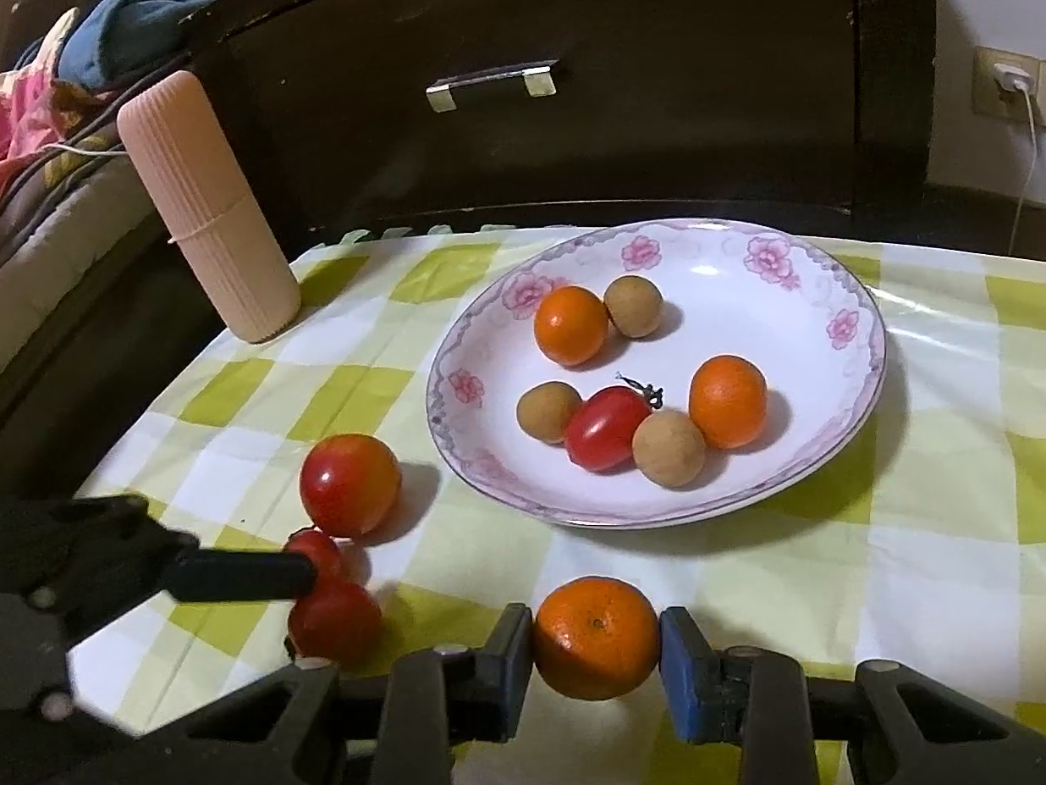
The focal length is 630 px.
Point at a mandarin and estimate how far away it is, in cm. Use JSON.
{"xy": [597, 637], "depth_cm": 13.8}
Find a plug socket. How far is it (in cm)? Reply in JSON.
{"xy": [1043, 91], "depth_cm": 50.1}
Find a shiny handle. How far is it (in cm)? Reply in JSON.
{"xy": [492, 82], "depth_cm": 34.1}
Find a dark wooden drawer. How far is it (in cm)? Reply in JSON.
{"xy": [552, 39], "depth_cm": 32.4}
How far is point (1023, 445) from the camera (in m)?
0.203
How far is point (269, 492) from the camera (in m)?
0.281
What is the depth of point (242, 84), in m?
0.382
